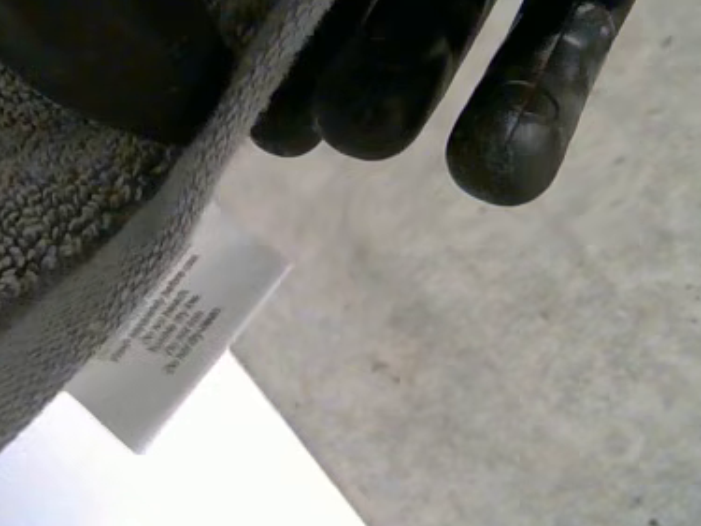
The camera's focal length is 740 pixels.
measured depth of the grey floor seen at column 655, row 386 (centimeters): 61.4
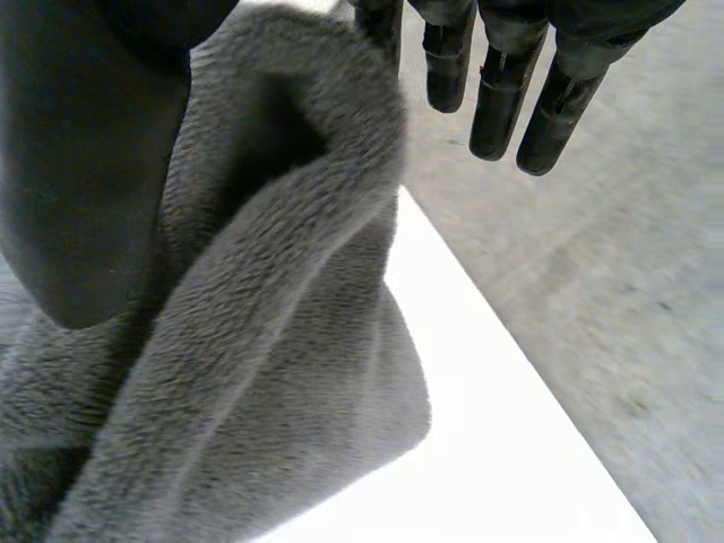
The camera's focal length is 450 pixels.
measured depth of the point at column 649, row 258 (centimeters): 51.5
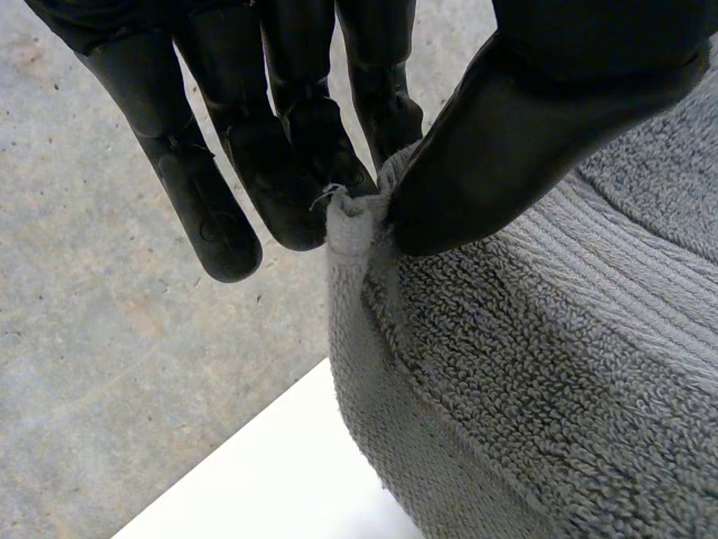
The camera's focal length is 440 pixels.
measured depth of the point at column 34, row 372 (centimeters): 39.8
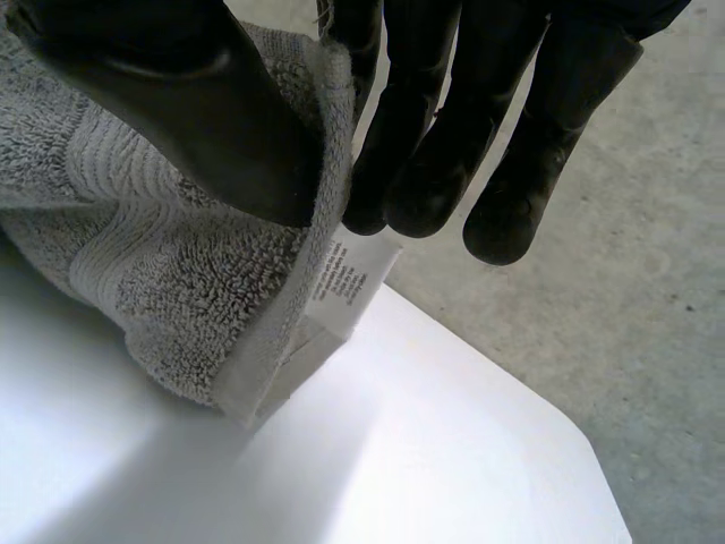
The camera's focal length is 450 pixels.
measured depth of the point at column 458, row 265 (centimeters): 62.1
